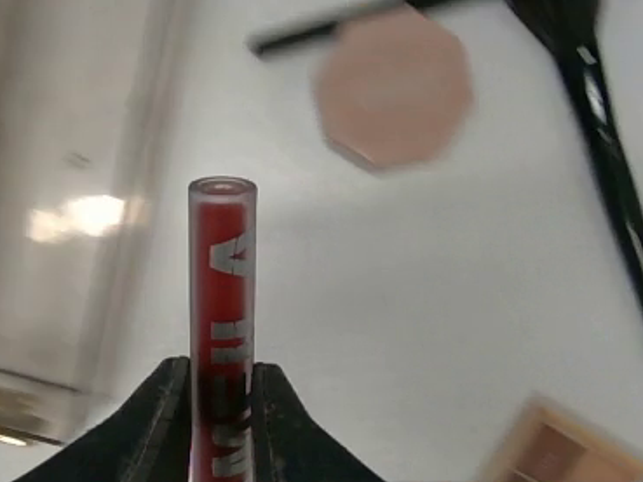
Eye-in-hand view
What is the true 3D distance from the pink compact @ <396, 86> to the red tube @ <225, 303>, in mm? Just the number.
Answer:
175
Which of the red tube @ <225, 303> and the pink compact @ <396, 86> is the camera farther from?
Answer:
pink compact
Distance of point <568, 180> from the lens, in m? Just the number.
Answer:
0.312
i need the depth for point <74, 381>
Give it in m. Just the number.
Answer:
0.305
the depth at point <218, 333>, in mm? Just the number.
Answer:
127
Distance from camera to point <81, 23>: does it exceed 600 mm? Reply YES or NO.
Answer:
NO
